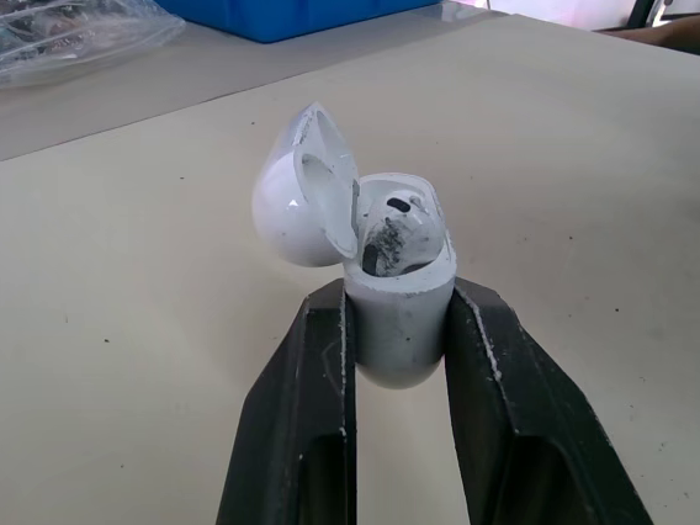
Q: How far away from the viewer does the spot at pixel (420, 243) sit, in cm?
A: Estimated at 8.0 cm.
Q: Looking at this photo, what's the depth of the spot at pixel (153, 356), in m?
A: Looks like 0.145 m.
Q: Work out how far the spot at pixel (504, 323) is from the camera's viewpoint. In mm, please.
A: About 74 mm.
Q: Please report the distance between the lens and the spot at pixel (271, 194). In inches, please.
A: Maybe 2.9 in.
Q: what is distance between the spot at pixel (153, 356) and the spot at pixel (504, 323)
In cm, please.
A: It comes to 11.0 cm.
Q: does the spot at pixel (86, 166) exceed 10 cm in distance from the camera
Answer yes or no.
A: Yes
